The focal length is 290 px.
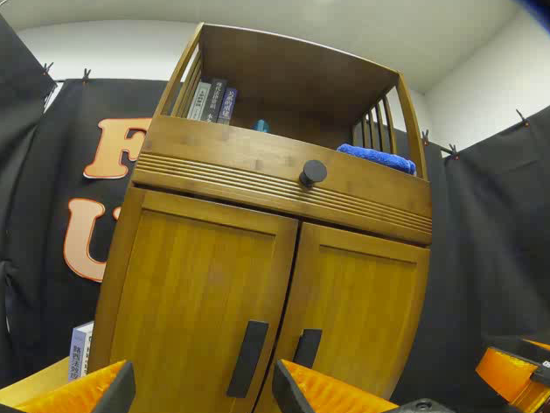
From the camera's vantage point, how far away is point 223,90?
0.664m

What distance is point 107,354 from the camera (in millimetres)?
295

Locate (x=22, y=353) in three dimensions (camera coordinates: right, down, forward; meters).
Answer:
(-0.924, 0.640, 0.589)

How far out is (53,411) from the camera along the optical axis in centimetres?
4.9

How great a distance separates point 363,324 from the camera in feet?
1.320

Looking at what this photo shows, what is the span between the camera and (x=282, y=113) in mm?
895

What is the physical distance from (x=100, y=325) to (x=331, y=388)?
13.89 inches

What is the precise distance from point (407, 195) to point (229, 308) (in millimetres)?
385

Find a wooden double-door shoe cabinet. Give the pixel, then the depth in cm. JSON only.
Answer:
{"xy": [261, 258], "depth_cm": 39.4}

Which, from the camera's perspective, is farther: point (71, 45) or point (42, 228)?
point (71, 45)

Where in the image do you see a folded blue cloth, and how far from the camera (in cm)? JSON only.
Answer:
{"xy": [377, 157], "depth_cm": 52.4}

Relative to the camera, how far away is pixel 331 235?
1.401 ft

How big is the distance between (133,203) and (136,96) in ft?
2.839

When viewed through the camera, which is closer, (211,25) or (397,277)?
(397,277)

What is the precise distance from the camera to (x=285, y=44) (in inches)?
25.07

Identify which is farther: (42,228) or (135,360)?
(42,228)

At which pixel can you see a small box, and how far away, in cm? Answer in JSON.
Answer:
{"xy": [80, 350], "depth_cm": 43.0}

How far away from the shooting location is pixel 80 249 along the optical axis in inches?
30.59

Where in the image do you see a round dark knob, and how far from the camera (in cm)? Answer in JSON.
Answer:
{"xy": [313, 172], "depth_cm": 41.7}

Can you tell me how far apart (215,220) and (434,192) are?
112.6 centimetres

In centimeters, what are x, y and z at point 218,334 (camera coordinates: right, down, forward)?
(-7.2, 20.3, 34.8)
